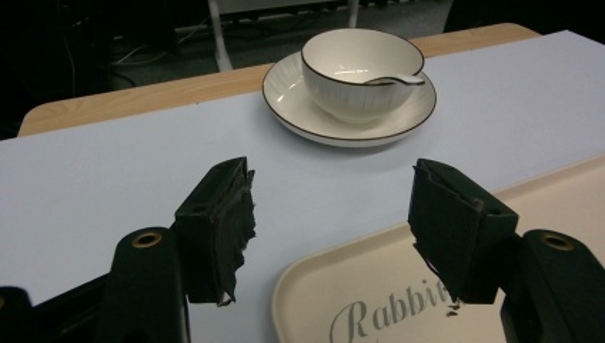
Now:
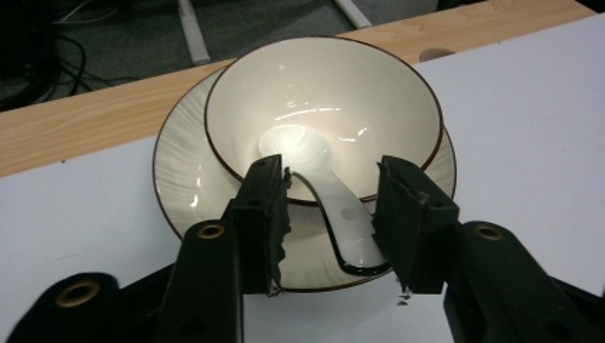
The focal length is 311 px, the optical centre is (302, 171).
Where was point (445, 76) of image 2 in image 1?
[434, 66]
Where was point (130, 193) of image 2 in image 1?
[243, 117]
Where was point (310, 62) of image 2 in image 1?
[351, 42]
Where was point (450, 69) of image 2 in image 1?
[437, 63]
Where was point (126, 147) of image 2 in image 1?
[236, 97]
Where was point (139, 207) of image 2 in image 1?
[249, 123]
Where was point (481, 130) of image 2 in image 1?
[457, 93]
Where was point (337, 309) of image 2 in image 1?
[370, 166]
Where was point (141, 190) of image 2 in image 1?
[249, 116]
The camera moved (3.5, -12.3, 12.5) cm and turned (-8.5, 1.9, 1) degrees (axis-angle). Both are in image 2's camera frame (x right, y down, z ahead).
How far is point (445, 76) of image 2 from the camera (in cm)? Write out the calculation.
In image 1: (434, 66)
Lens distortion: small
Without the rotation = (434, 66) rotated by (8.5, -1.9, -1) degrees = (428, 11)
Shift in y = 11 - 76 = -65 px
Pixels from centre = 11 - 171 = -160 px
Depth = (focal length * move down - pixels from centre * move ahead) / shift = (311 * (-12.3) - (-160) * 12.5) / (-65) = (-3825.3 - (-2000)) / (-65) = -1825.3 / (-65) = 28.1 cm
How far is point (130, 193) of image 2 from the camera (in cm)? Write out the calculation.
In image 1: (243, 117)
Lens distortion: small
Without the rotation = (243, 117) rotated by (8.5, -1.9, -1) degrees = (228, 68)
Shift in y = 68 - 193 = -125 px
Pixels from centre = 68 - 171 = -103 px
Depth = (focal length * move down - pixels from centre * move ahead) / shift = (311 * (-12.3) - (-103) * 12.5) / (-125) = (-3825.3 - (-1287.5)) / (-125) = -2537.8 / (-125) = 20.3 cm
